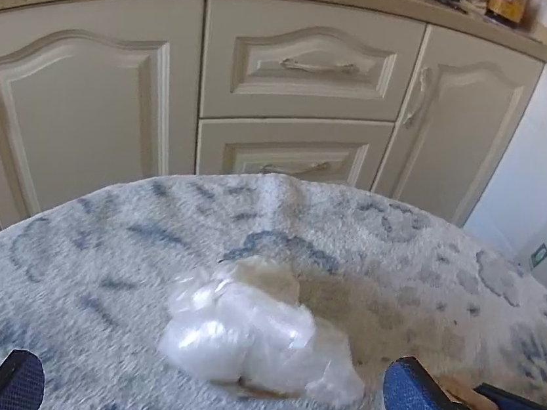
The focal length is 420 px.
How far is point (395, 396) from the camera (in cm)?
10.5
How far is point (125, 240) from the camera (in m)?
0.25
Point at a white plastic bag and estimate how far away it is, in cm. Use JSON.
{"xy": [241, 330], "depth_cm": 14.9}
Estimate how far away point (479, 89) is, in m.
0.71
